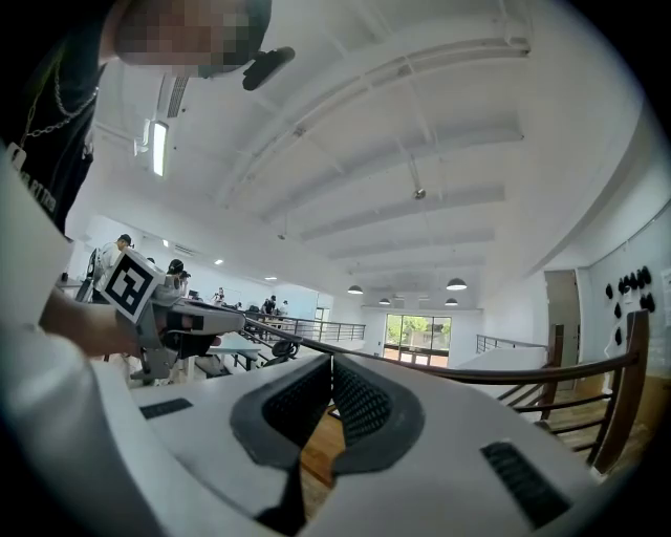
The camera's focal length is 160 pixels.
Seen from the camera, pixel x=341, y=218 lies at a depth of 3996 mm.
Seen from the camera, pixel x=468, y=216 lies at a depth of 2892 mm.
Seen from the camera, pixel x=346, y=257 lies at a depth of 5572 mm.
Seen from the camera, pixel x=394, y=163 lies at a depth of 2037 mm.
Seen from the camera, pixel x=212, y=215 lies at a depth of 3323 mm.
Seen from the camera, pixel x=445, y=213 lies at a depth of 3006 mm.
